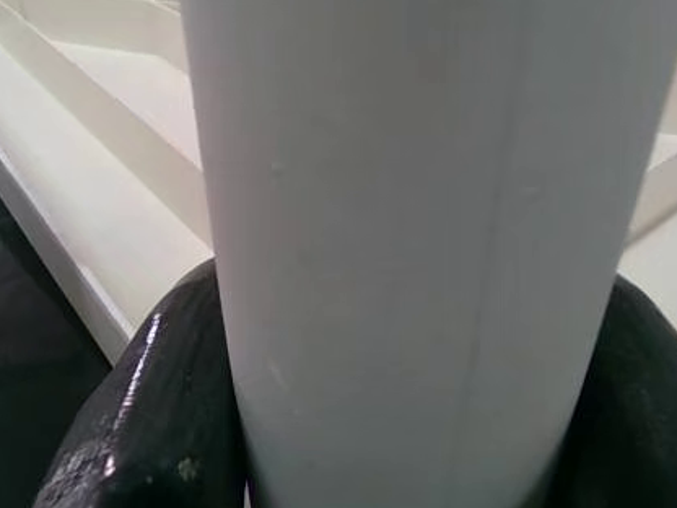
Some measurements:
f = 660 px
### Estimate how far from the lens point 121,368 is. Answer in centimeters.
From the look of it, point 121,368 is 6.5 cm from the camera.

### Compute the depth of point 352,153 in camera coordinates. Answer in centimeters.
The range from the camera to point 352,153 is 4.9 cm.

### What depth would a depth sensor at the camera report for point 554,399? Answer in centimeters.
Seen from the camera, point 554,399 lies at a depth of 6.0 cm.

### Would point 279,469 be farther from the viewpoint than point 75,332? Return a boolean.
false

### In three-dimensional space, how far apart are point 554,399 and point 279,469? Answer in centimeters.
In the real scene, point 554,399 and point 279,469 are separated by 2.7 cm, point to point.

### What depth does the camera see point 451,275 at? Answer in centimeters.
The range from the camera to point 451,275 is 5.2 cm.

### Tell me how far into the scene point 251,416 sits, measured from the camera. Answer in centimeters.
The z-distance from the camera to point 251,416 is 6.4 cm.

